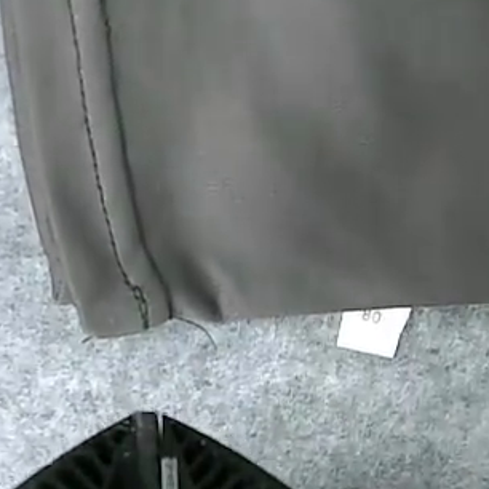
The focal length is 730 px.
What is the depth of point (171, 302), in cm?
18.3
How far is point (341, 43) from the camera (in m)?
0.16
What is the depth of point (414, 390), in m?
0.19
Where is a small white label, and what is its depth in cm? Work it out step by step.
Location: (374, 329)
Edge pixels: (339, 332), (403, 332)
Apparent size = 403 - 339 = 64 px
True size ~ 1.6 cm
Distance = focal length * true size / apparent size = 730 * 1.6 / 64 = 18.2 cm
